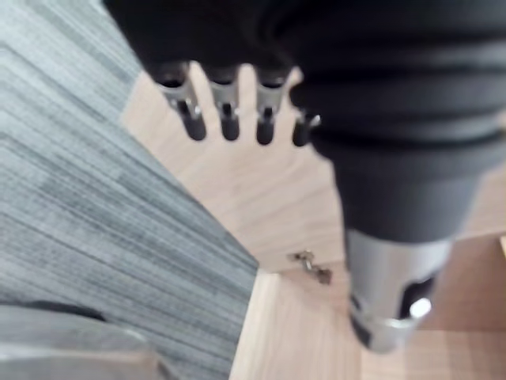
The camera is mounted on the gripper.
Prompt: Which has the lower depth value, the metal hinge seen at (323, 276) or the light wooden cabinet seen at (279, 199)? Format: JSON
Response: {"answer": "light wooden cabinet"}

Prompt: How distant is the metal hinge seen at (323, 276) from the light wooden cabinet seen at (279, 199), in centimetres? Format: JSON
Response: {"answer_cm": 20.5}

